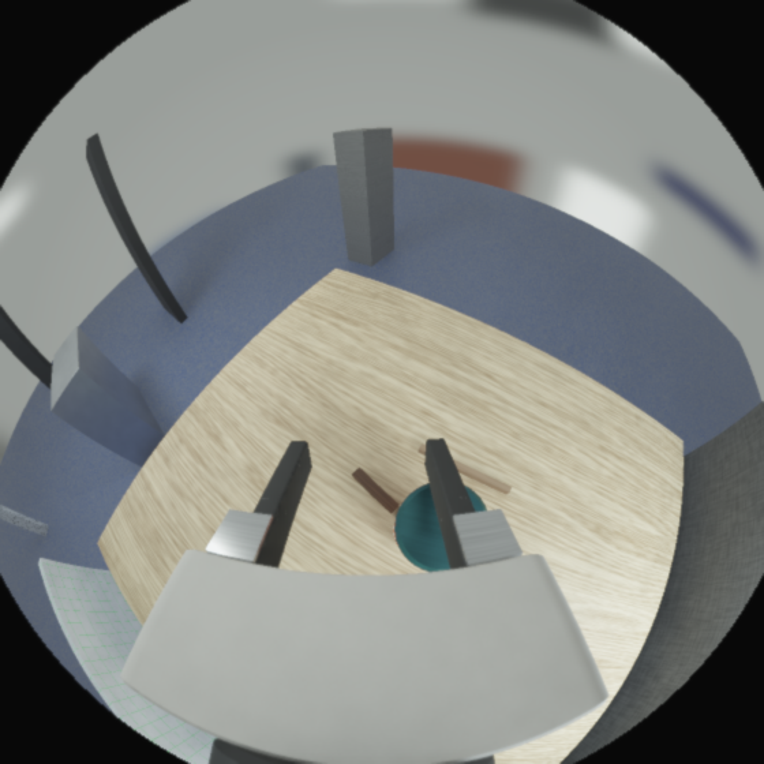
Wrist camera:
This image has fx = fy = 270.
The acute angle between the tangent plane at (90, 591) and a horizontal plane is 90 degrees.
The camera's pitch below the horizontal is 57 degrees.
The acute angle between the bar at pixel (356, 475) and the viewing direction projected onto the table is 42 degrees.
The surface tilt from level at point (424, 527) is 0 degrees.
